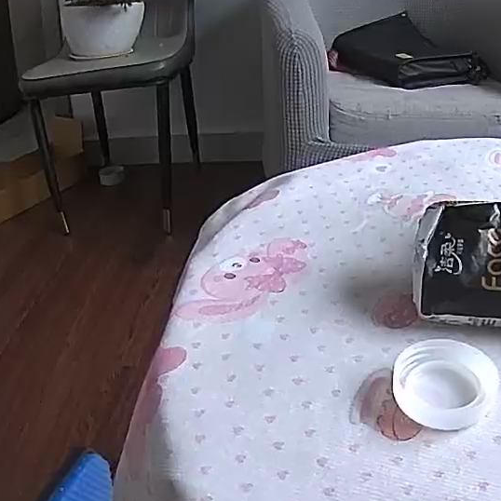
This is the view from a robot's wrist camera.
Q1. Which way does the white lid at (443,382) need to move, left or right, to be horizontally centred in the photo?
a. left b. right
A1. a. left

Q2. If the fingers spread to 80 millimetres, is the white lid at (443,382) too wide for them?
a. No b. Yes
A2. a. No

